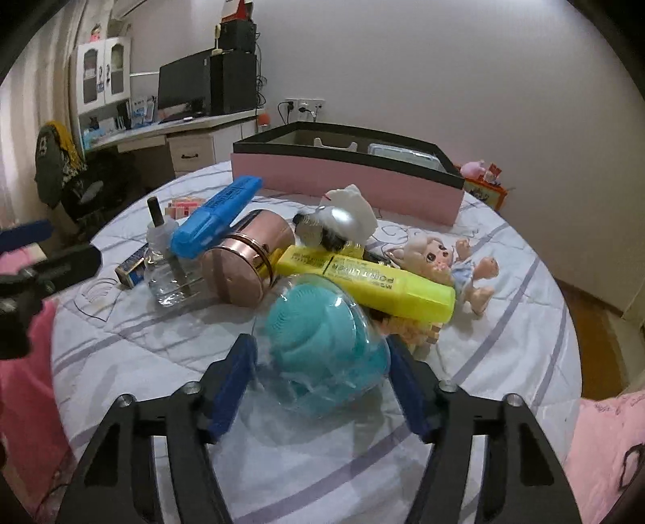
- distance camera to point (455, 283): 14.2 centimetres
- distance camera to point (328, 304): 10.1 centimetres
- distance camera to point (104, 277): 15.4 centimetres
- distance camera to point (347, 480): 7.7 centimetres
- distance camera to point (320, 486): 7.5 centimetres
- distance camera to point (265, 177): 27.8 centimetres
